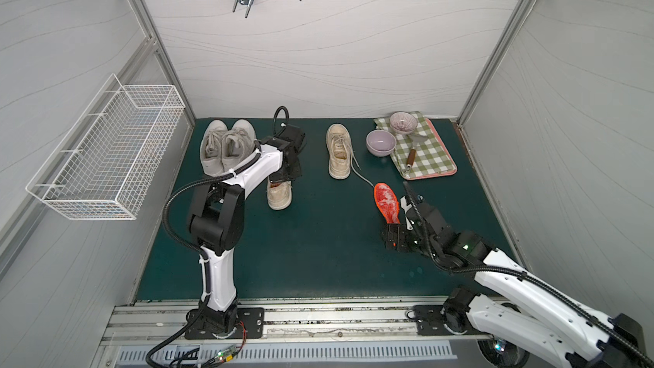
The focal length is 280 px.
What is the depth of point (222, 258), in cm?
54.8
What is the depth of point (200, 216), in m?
0.529
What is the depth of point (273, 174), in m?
0.678
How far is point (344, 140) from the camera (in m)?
1.096
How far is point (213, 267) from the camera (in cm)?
56.9
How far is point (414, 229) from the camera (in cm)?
61.8
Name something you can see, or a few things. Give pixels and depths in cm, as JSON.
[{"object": "beige sneaker with red insole", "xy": [338, 136], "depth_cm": 107.9}, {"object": "green white checkered cloth", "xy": [424, 159], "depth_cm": 109.6}, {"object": "wooden handled metal spatula", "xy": [416, 140], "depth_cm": 113.6}, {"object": "lilac ceramic bowl", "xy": [380, 142], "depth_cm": 112.5}]
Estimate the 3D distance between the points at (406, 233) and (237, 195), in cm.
44.3
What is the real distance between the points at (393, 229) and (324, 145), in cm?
49.9
